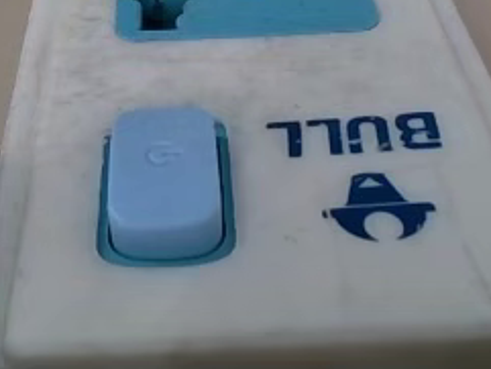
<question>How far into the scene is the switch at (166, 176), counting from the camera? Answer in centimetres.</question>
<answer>8 cm</answer>
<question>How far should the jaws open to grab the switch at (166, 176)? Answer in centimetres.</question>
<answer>1 cm</answer>
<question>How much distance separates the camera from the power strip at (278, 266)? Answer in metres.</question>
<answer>0.07 m</answer>
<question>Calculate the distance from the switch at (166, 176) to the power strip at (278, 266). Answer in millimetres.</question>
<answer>13 mm</answer>
